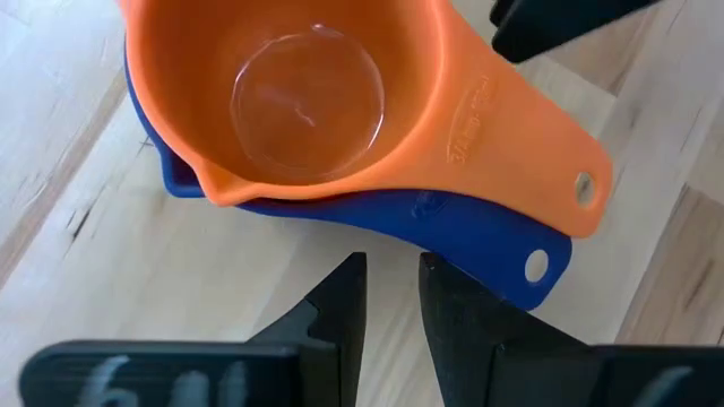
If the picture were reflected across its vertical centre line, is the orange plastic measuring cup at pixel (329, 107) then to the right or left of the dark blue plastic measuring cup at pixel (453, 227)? right
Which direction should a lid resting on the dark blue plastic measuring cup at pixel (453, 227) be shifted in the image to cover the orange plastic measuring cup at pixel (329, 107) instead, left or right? left
